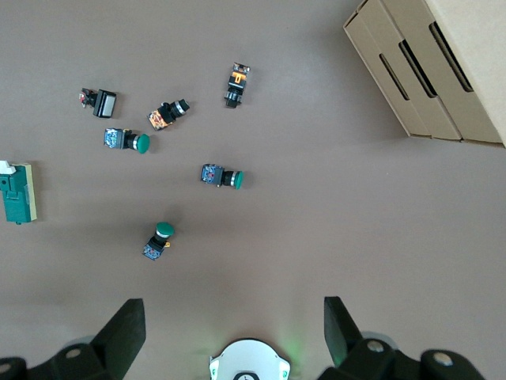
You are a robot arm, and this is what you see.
**In this picture, the cardboard box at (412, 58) is left of the gripper or right?**
right

**Tell me how much farther the gripper must advance to line up with the cardboard box. I need it in inches.**
10.7

